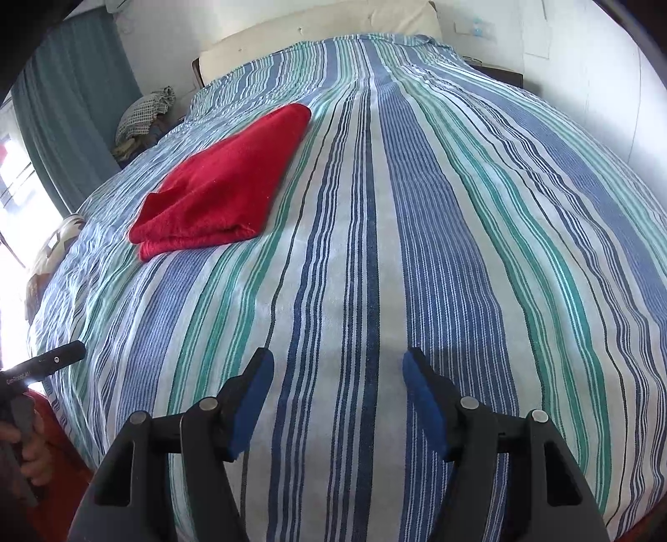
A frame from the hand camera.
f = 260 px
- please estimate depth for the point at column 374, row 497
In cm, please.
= 8.0
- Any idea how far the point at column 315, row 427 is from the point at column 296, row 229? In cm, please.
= 13.9
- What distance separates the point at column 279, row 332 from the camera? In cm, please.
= 13.9
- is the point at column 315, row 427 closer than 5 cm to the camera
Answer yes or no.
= no
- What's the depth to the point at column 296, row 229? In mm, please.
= 191
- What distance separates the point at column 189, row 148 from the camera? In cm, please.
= 51.7
